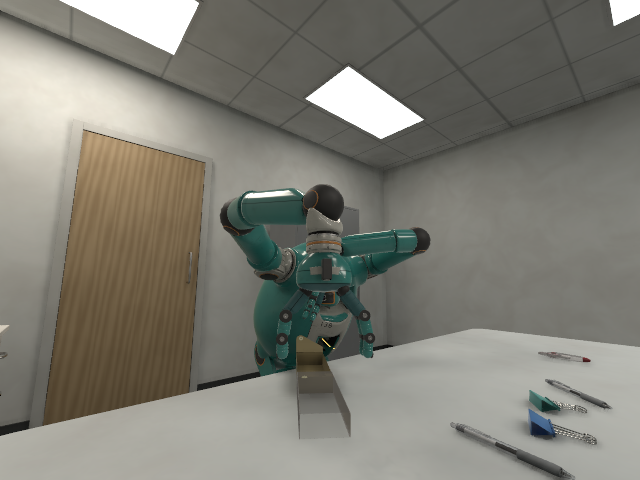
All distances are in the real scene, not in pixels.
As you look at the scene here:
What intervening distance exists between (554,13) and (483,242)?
211.3 centimetres

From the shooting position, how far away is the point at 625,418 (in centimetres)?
46.5

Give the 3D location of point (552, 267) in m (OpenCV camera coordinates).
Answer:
(2.266, 0.268, 2.837)

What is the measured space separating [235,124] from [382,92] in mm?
1464

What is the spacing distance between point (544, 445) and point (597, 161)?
335.6cm

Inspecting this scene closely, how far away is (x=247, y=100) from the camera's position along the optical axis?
2821mm

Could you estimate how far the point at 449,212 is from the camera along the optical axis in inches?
144.58

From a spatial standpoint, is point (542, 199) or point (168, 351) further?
point (542, 199)

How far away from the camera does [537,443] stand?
38.8cm

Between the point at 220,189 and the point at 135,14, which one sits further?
the point at 220,189

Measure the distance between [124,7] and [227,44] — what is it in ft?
2.094

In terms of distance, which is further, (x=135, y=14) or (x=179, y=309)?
(x=179, y=309)

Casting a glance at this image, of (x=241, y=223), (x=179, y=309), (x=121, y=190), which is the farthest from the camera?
(x=179, y=309)

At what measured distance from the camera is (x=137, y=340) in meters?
2.197

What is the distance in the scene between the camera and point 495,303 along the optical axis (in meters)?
3.177

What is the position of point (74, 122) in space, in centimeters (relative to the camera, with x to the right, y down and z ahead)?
(-175.2, -83.8, 207.6)

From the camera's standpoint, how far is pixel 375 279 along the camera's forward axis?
4.144m

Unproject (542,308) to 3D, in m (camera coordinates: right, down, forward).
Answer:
(2.189, 0.674, 2.862)

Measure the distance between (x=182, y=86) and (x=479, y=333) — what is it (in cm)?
296.9

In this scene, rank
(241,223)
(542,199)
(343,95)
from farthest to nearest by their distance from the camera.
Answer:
1. (542,199)
2. (343,95)
3. (241,223)

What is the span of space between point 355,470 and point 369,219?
3964mm

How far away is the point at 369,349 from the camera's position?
0.440 m

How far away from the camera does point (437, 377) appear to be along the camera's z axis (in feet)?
2.160
